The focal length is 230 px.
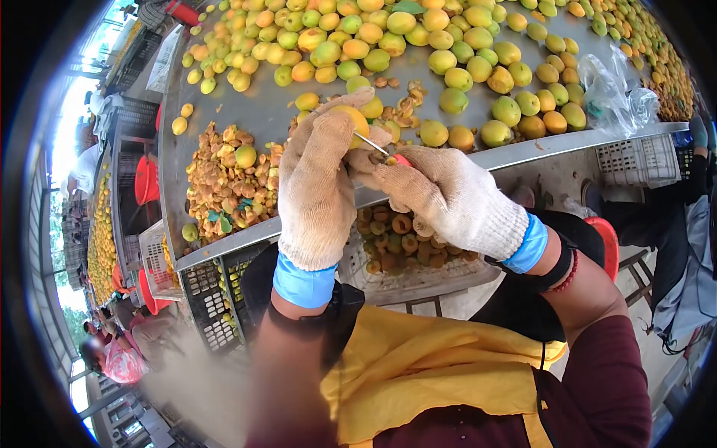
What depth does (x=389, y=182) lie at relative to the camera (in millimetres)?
168

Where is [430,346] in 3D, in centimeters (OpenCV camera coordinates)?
(7.6, 17.3, 30.1)

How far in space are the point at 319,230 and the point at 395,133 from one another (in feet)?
0.710

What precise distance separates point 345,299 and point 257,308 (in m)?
0.140

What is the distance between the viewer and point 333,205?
0.172 meters

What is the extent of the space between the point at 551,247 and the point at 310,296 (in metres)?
0.236

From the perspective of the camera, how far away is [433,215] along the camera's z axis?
17.6cm

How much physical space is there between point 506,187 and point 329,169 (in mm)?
700

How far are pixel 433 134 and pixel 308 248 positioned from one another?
0.727 feet

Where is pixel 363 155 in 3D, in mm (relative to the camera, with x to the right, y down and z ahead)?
(-13, -65, 197)

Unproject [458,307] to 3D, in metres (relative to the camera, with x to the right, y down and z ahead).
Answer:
(0.280, 0.277, 0.741)

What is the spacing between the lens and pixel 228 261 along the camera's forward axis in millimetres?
630

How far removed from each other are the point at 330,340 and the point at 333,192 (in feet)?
0.583

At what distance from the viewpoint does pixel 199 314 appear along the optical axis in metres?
0.714

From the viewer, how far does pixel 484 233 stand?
0.174 meters

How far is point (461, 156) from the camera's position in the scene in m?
0.179

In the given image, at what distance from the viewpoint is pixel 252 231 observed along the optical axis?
1.102 ft

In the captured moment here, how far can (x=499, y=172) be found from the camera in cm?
68.0
